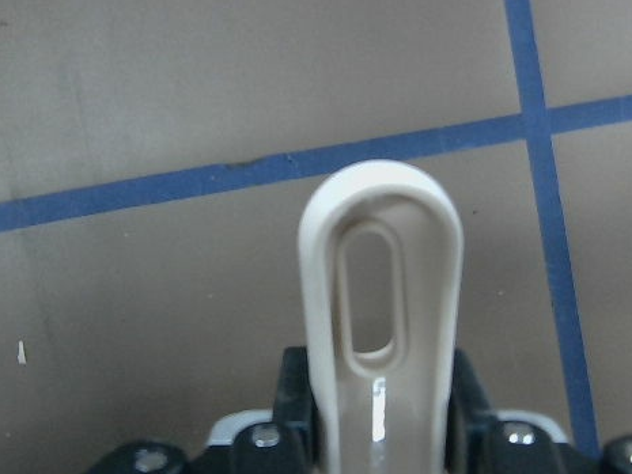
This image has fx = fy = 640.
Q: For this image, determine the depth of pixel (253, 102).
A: Roughly 22.7 centimeters.
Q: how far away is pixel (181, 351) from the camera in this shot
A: Roughly 23.1 centimeters.
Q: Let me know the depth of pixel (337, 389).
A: Roughly 15.4 centimeters.
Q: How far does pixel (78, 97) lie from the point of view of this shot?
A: Roughly 22.3 centimeters.
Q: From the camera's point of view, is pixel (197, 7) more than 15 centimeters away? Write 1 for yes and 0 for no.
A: 1
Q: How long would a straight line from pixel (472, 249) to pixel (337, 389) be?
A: Roughly 10.3 centimeters.
